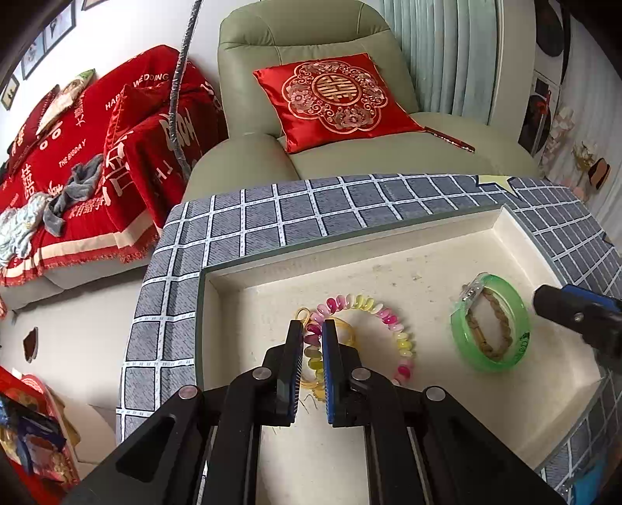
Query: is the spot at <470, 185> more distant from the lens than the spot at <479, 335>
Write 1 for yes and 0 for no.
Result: 1
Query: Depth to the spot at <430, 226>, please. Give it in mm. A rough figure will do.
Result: 184 millimeters
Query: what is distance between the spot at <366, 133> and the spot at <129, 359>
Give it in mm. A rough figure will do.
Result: 678 millimeters
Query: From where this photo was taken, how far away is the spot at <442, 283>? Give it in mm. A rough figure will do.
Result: 173 millimeters
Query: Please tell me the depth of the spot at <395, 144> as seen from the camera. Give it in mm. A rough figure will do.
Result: 532 millimeters
